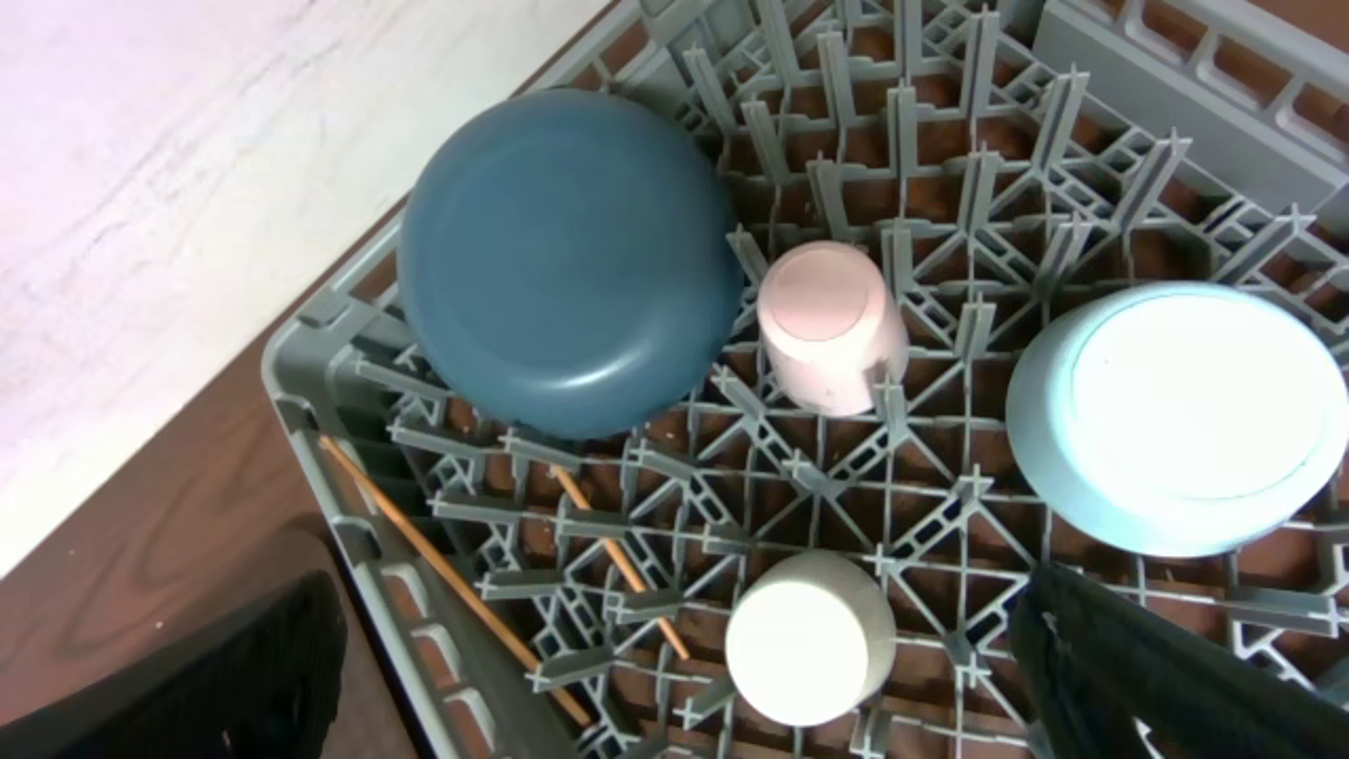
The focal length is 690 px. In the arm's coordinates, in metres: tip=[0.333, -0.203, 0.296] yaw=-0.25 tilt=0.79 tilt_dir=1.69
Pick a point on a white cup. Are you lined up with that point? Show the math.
White cup: pixel (812, 618)
Going straight down, the gripper lands at: (835, 601)
Gap right in the image: about -0.009 m
Gap up in the image: about -0.006 m
Image right, in the arm's axes = (cos(yaw), sin(yaw)) = (cos(-0.25), sin(-0.25)) = (0.969, -0.247)
Image up, in the arm's axes = (-sin(yaw), cos(yaw)) = (0.247, 0.969)
Move = gap right * image right + gap up * image up = -0.009 * (0.969, -0.247) + (-0.006) * (0.247, 0.969) = (-0.010, -0.004) m
Goal = tip + move = (0.333, -0.203) + (-0.010, -0.004) = (0.323, -0.207) m
Distance to move = sqrt((-0.010)^2 + (-0.004)^2) = 0.011 m
Lined up (within 0.02 m)? 0.011 < 0.02, so yes
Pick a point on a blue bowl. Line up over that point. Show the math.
Blue bowl: pixel (570, 270)
Going straight down, the gripper lands at: (835, 601)
Gap right in the image: about -0.122 m
Gap up in the image: about 0.160 m
Image right, in the arm's axes = (cos(yaw), sin(yaw)) = (cos(-0.25), sin(-0.25)) = (0.969, -0.247)
Image up, in the arm's axes = (-sin(yaw), cos(yaw)) = (0.247, 0.969)
Move = gap right * image right + gap up * image up = -0.122 * (0.969, -0.247) + 0.160 * (0.247, 0.969) = (-0.079, 0.185) m
Goal = tip + move = (0.333, -0.203) + (-0.079, 0.185) = (0.254, -0.018) m
Distance to move = sqrt((-0.079)^2 + 0.185^2) = 0.201 m
Lined up to begin with (within 0.02 m)? 0.201 >= 0.02, so no
